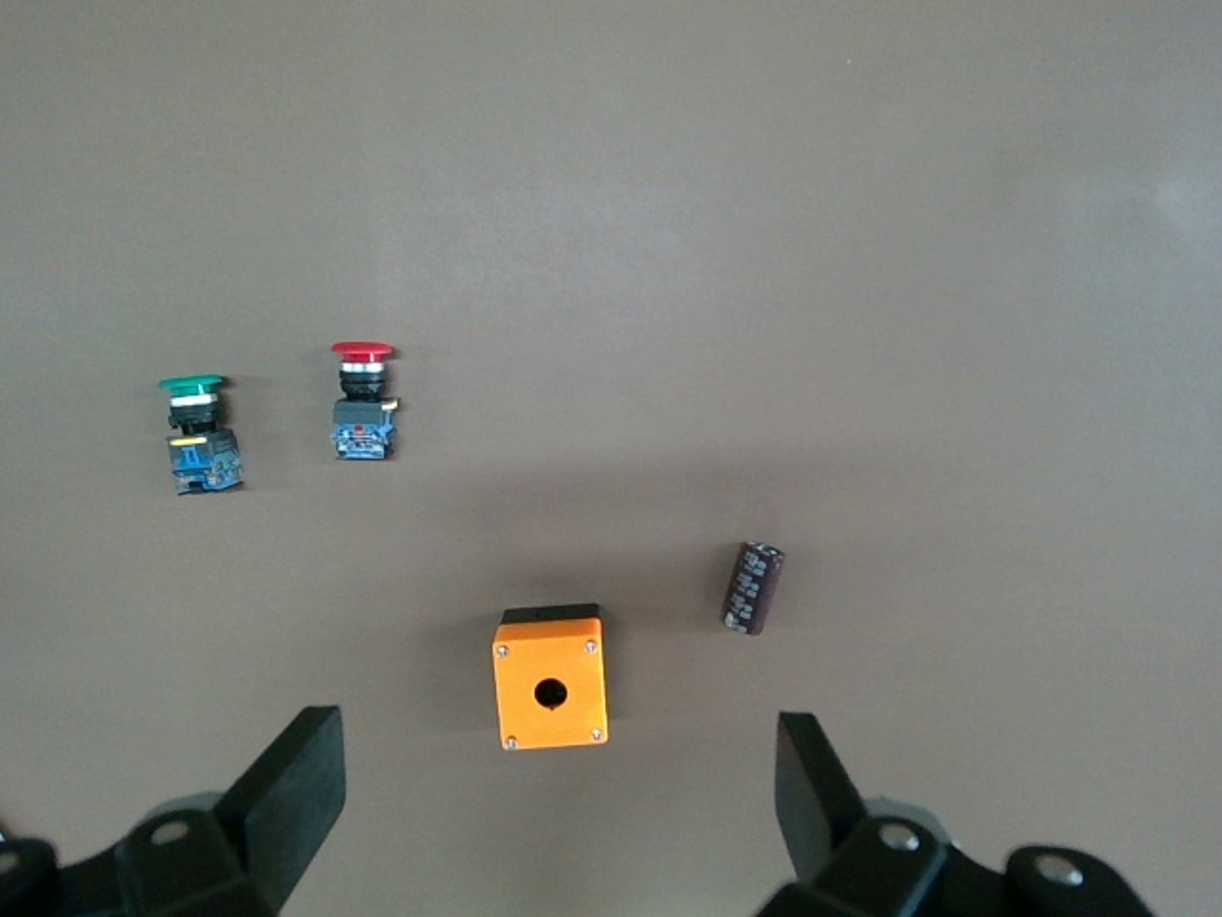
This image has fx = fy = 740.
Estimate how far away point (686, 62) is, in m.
0.488
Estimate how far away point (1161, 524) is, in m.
0.556
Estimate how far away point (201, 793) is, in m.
0.564
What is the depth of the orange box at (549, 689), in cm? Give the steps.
True size ≈ 9.3 cm
Opposite edges: (545, 609), (553, 746)
Apparent size = √((553 − 545)² + (746 − 609)²) = 137 px
Depth = focal length × true size / apparent size = 740 × 9.3 / 137 = 50.2 cm
